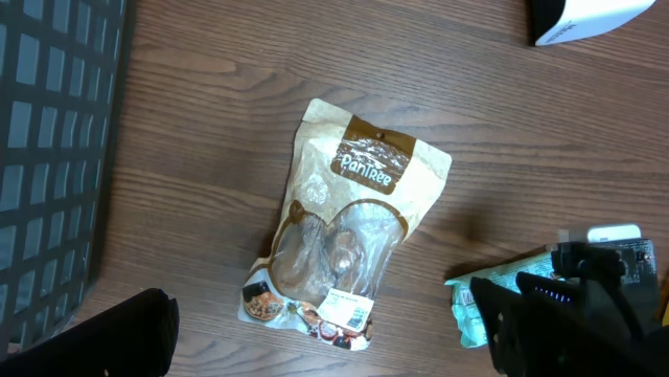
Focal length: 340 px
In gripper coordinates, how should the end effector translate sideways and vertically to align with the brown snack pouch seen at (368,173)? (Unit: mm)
right by 32 mm and down by 60 mm
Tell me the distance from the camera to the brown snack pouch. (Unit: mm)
333 mm
